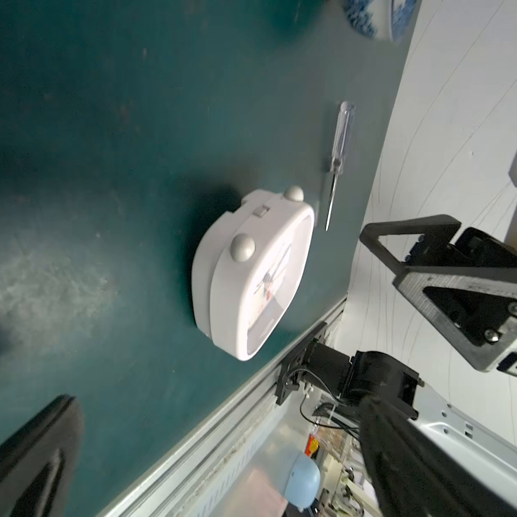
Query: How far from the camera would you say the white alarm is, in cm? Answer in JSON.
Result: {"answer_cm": 14.7}
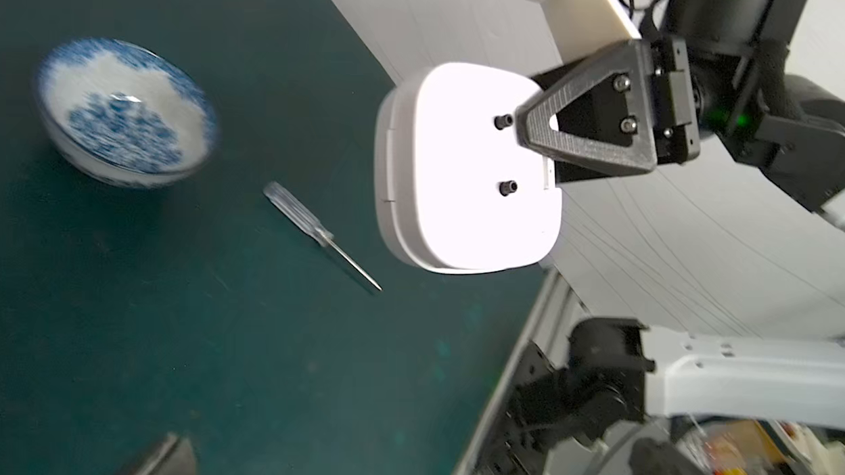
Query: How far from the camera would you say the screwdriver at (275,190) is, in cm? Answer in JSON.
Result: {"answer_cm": 43.0}
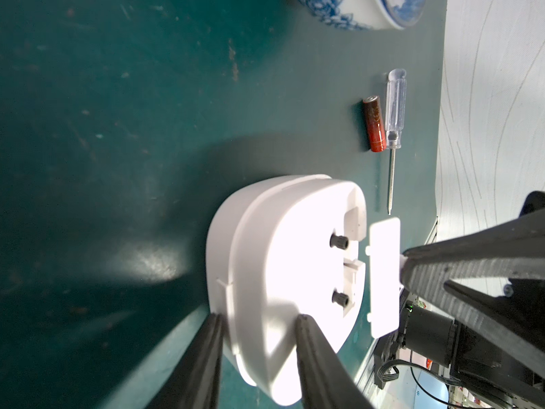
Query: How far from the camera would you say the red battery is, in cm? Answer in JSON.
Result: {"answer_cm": 19.6}
